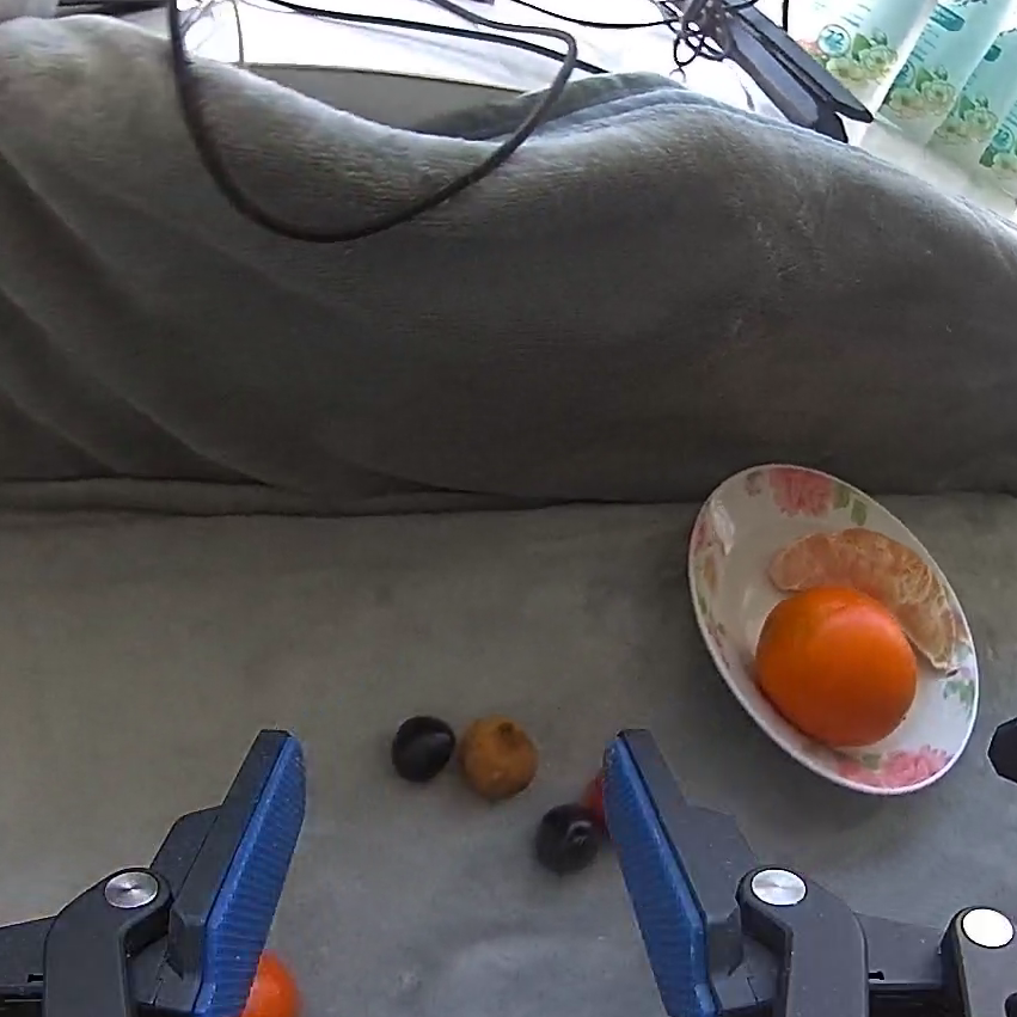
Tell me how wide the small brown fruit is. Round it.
About 0.03 meters
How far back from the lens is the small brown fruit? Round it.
About 0.25 meters
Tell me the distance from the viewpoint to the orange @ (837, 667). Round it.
About 0.26 meters
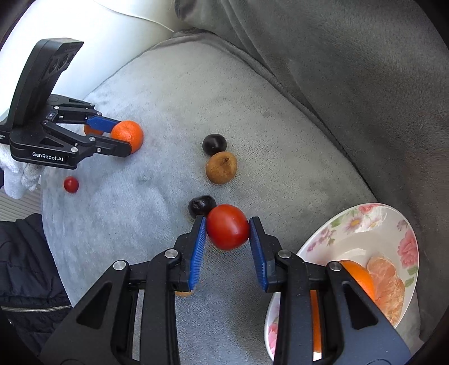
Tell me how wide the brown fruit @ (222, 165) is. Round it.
About 0.03 meters
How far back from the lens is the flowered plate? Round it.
About 0.11 meters
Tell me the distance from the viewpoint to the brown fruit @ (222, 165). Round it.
About 0.14 meters
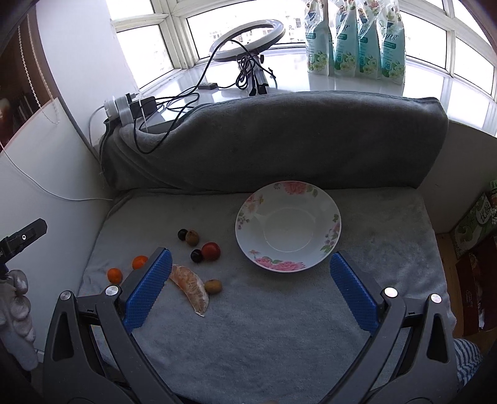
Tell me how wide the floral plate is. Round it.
About 0.18 meters
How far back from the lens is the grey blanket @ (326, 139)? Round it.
About 0.28 meters
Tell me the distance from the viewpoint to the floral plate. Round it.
About 0.34 meters
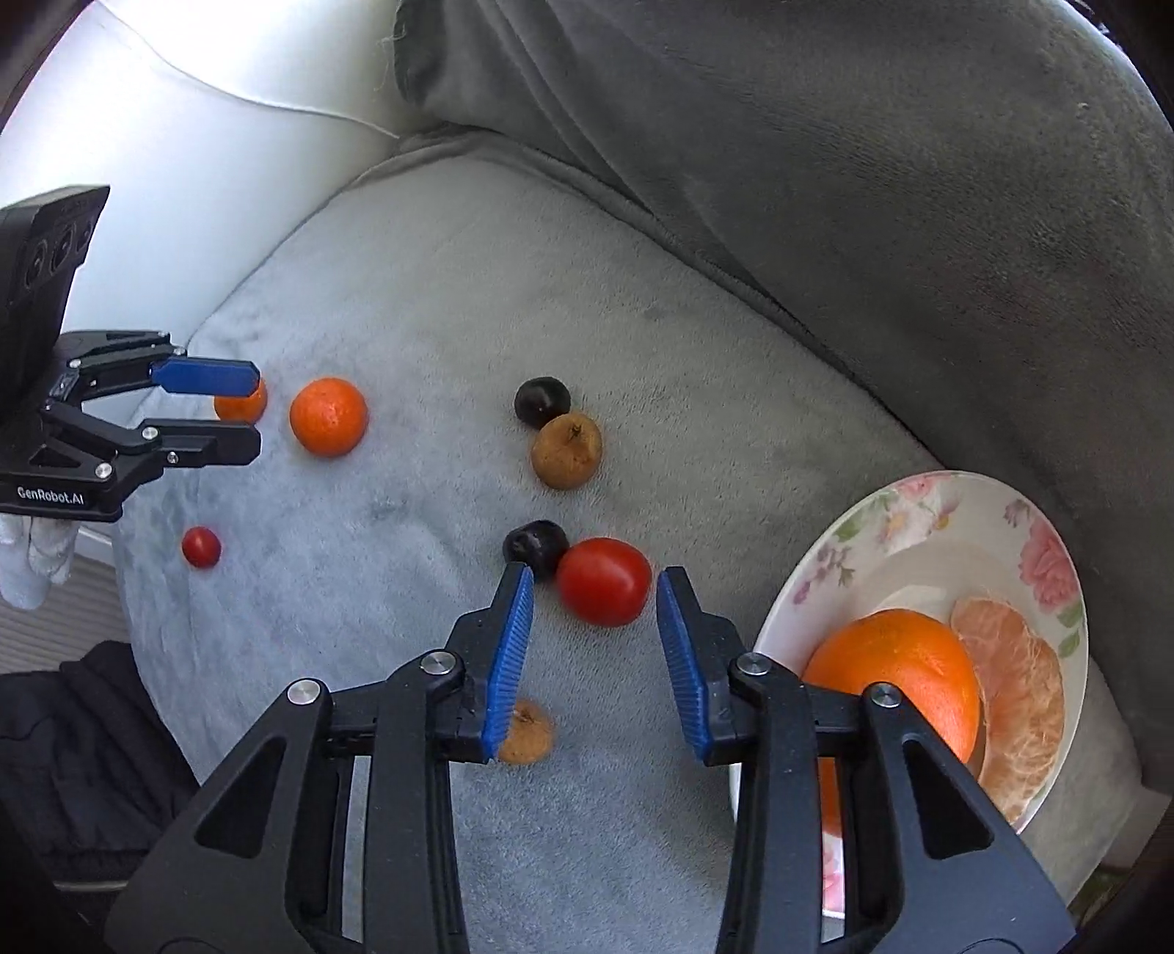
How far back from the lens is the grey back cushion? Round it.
About 0.08 meters
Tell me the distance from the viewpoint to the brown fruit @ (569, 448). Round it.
About 0.17 meters
